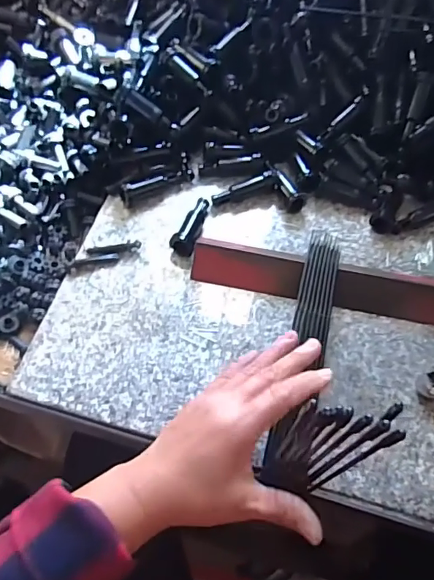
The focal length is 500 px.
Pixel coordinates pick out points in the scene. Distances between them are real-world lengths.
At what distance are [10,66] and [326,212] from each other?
379 millimetres

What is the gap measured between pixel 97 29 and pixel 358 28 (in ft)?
0.948

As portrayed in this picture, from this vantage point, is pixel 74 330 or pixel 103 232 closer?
pixel 74 330

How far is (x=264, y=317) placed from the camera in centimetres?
46.0

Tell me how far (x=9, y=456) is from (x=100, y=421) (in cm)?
70.3

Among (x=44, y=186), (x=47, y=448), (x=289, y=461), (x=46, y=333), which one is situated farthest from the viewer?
(x=47, y=448)

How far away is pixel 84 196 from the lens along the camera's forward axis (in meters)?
0.523

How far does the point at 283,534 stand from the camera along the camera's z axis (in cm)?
103.3

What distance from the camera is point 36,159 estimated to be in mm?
516

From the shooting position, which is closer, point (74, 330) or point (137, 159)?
point (74, 330)

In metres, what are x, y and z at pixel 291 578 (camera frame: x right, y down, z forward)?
(0.157, 0.604, 1.008)

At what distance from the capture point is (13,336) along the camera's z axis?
18.23 inches

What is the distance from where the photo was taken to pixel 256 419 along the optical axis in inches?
12.27

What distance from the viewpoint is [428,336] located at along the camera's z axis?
0.456 m

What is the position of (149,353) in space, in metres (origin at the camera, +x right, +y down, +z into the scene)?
(-0.059, 0.056, 0.435)

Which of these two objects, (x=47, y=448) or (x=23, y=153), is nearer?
(x=23, y=153)

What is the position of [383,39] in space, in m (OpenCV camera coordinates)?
(0.179, -0.267, 0.549)

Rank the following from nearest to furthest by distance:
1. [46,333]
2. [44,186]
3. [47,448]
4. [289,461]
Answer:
[289,461]
[46,333]
[44,186]
[47,448]

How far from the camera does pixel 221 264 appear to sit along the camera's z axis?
47.8 centimetres

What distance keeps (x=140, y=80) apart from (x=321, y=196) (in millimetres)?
222

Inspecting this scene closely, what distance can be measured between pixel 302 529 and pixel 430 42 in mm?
499

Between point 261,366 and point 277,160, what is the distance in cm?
28.0

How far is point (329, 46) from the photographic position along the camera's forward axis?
56.8cm
